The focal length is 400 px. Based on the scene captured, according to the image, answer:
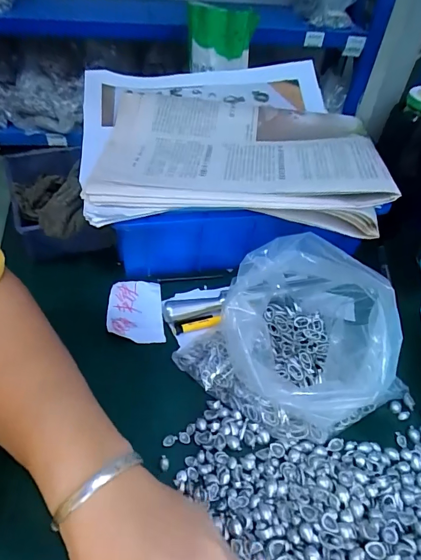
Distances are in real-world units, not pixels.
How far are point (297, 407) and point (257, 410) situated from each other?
32mm

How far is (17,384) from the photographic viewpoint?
0.822ft

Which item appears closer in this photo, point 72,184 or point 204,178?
point 204,178

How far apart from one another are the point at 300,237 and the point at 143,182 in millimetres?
150

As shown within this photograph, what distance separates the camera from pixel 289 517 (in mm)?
278

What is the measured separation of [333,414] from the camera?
12.67 inches

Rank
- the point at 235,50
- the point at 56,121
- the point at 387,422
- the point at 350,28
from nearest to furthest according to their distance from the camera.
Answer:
the point at 387,422
the point at 235,50
the point at 350,28
the point at 56,121

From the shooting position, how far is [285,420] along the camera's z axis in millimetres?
322

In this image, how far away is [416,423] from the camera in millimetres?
342

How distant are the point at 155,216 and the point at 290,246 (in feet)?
0.408

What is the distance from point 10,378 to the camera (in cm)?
25.2

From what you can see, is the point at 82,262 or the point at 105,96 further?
the point at 105,96

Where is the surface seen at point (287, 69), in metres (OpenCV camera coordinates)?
(0.098, -0.266, 0.506)

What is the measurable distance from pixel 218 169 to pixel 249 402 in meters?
0.216

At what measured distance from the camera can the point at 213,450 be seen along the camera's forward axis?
311 millimetres

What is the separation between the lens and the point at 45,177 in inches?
16.67

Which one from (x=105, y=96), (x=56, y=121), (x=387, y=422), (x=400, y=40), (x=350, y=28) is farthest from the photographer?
(x=56, y=121)

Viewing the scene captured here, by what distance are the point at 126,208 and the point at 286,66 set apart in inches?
12.15

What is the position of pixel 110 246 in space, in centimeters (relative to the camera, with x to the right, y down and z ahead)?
(-10.8, -3.6, 43.3)

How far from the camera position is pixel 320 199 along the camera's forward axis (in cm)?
35.2

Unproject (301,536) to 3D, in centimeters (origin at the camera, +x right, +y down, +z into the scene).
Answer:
(6.1, 17.3, 27.0)

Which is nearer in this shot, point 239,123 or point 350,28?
point 239,123

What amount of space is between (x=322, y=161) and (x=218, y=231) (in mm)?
120
